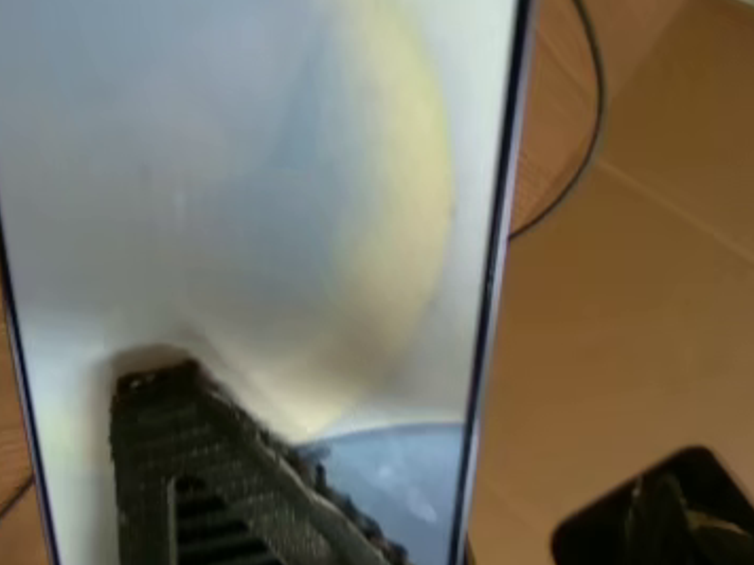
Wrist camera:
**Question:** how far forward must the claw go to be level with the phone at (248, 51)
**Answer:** 1.9 centimetres

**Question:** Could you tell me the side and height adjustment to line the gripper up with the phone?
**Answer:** Left: 0.7 centimetres; up: 5.9 centimetres

